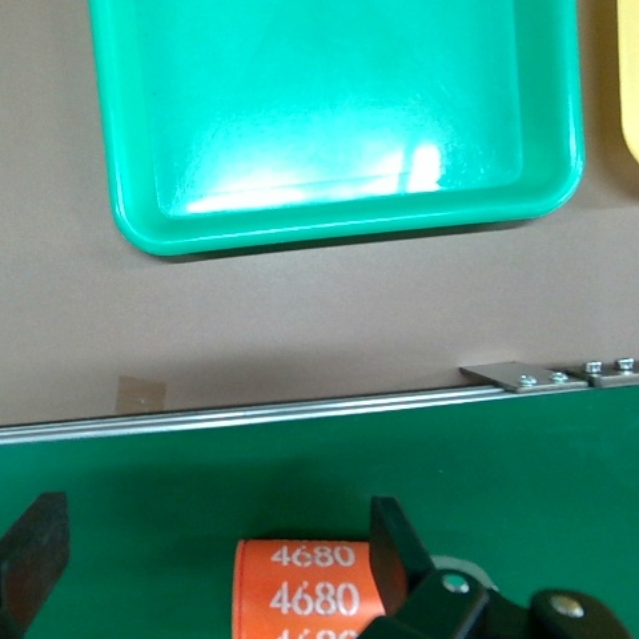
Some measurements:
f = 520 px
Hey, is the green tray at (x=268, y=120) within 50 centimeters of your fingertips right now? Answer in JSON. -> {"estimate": true}
